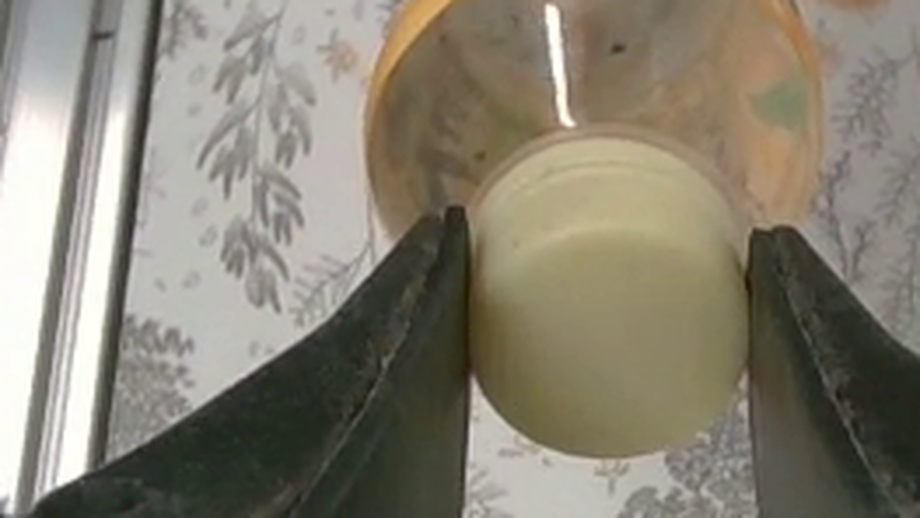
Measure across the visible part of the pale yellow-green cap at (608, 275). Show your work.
True size ~ 3.4 cm
Endpoints: (608, 131), (608, 456)
Size in the image = 456 - 131 = 325 px
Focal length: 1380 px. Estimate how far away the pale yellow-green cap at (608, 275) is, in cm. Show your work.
Depth = focal length * true size / size in the image = 1380 * 3.4 / 325 = 14.4 cm
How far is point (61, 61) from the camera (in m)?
0.461
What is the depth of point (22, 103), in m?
0.453
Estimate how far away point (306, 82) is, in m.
0.478
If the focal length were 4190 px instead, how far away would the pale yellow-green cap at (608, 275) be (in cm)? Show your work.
Depth = focal length * true size / size in the image = 4190 * 3.4 / 325 = 43.8 cm
